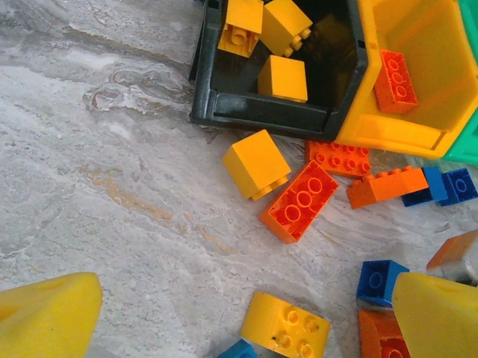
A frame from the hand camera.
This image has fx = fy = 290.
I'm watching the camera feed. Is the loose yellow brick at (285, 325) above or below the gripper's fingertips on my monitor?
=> The loose yellow brick at (285, 325) appears below the gripper's fingertips in the shot.
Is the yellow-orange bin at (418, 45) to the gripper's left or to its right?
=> Right, as far as I can tell.
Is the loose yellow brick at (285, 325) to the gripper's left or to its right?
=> Right, as far as I can tell.
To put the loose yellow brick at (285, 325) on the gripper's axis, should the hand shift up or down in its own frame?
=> It's down in the gripper's frame.
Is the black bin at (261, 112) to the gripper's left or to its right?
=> Right, as far as I can tell.
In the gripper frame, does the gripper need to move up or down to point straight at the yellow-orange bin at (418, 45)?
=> Go up.
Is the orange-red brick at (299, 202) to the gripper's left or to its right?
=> Right, as far as I can tell.
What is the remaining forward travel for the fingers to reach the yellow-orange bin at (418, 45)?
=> Approx. 0.269 m.
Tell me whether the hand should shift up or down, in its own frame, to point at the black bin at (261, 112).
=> For pointing at the black bin at (261, 112), the required vertical shift in gripper coordinates is up.
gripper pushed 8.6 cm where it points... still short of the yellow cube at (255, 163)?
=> yes
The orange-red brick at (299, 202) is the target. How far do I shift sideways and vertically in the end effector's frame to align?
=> The gripper should go 0.041 m to the right and 0.042 m down.
